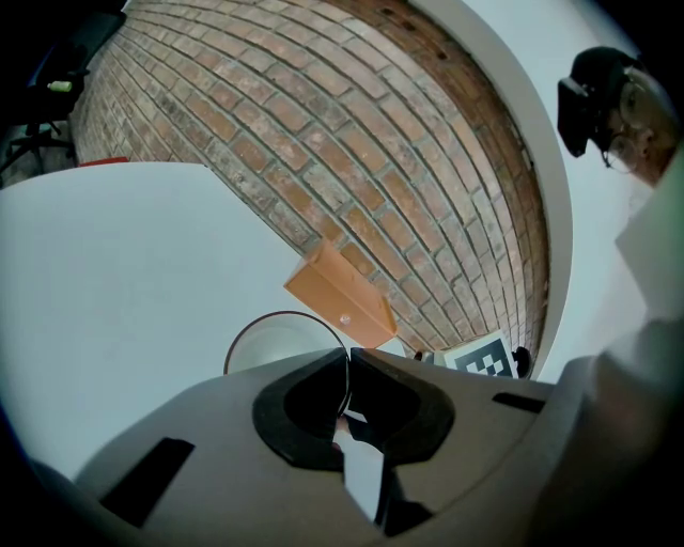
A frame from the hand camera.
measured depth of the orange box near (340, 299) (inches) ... 10.8
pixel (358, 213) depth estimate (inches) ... 13.5
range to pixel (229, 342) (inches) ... 5.5
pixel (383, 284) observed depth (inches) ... 16.7
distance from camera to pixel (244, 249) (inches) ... 9.6
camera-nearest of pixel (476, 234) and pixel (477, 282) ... pixel (476, 234)
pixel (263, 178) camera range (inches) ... 12.0
